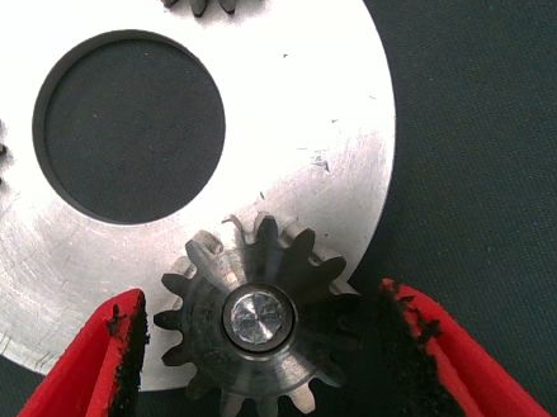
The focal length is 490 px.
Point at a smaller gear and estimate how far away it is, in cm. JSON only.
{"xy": [260, 318], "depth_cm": 9.5}
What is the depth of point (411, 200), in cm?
13.6
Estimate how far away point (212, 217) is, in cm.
13.0
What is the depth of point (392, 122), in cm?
13.0
